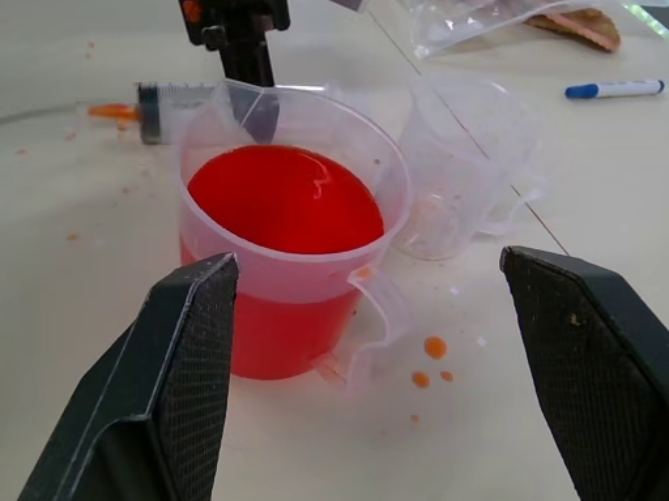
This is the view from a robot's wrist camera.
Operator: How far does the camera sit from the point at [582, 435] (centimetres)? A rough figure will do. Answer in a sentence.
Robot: From the viewpoint of this photo, the point at [582, 435] is 7 cm away.
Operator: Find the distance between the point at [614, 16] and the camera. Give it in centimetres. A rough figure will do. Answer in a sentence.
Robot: The estimated depth of the point at [614, 16] from the camera is 62 cm.
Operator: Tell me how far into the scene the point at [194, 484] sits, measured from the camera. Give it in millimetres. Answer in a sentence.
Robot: The point at [194, 484] sits 68 mm from the camera.
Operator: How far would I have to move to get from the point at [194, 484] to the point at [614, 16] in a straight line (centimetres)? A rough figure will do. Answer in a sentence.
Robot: The straight-line distance between the point at [194, 484] and the point at [614, 16] is 72 cm.
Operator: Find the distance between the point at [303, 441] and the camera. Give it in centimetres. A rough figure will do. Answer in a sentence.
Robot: The point at [303, 441] has a depth from the camera of 23 cm.
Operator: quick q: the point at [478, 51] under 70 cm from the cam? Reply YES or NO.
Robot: YES.
